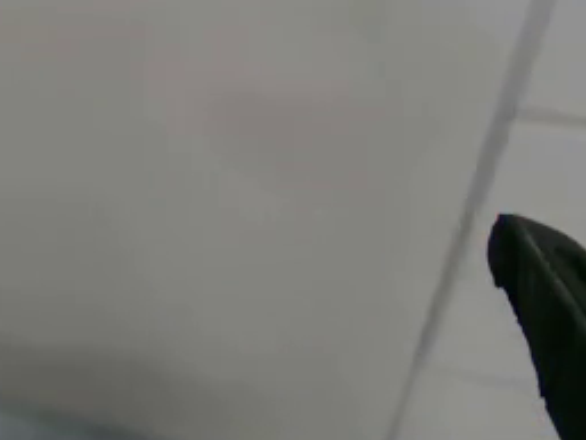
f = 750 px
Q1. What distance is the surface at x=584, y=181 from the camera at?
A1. 44.6 cm

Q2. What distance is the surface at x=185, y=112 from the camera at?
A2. 45.6 cm

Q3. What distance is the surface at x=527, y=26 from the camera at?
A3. 37.9 cm

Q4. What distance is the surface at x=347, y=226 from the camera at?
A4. 50.4 cm

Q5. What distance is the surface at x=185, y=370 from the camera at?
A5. 68.8 cm

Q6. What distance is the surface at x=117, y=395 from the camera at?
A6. 75.6 cm

